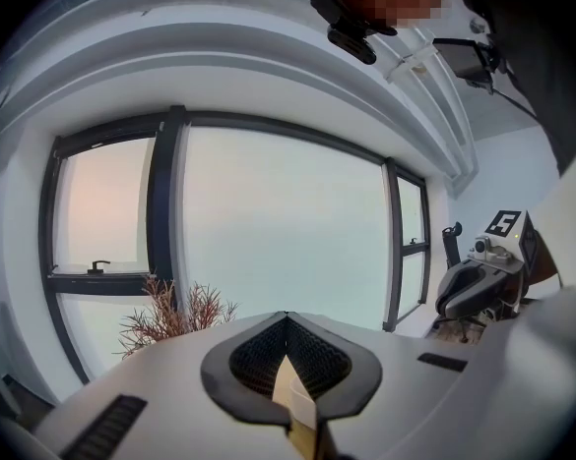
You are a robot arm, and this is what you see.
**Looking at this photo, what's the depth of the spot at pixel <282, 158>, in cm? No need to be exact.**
approx. 83 cm

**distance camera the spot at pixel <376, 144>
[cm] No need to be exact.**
approx. 99 cm

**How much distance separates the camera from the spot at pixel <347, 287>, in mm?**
approx. 985 mm

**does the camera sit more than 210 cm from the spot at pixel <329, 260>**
nope

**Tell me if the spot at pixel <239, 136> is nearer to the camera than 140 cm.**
yep

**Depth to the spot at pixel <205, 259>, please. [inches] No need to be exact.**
approx. 26 in

